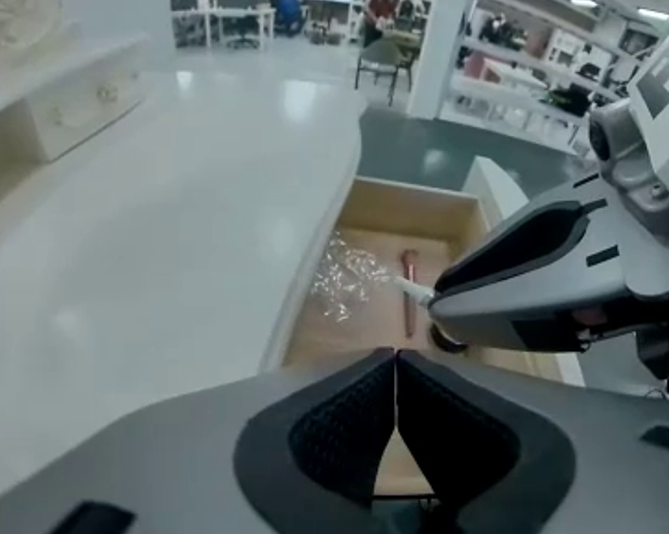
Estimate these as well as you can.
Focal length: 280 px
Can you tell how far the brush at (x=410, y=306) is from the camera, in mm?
Looks like 313 millimeters.
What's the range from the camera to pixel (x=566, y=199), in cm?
10.8 centimeters, roughly.
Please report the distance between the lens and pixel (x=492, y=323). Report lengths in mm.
The depth is 108 millimeters.
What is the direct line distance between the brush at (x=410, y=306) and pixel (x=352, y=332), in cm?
Estimated: 7.1 centimeters.
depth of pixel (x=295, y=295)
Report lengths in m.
0.170 meters, roughly.
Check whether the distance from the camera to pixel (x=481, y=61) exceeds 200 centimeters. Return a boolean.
True
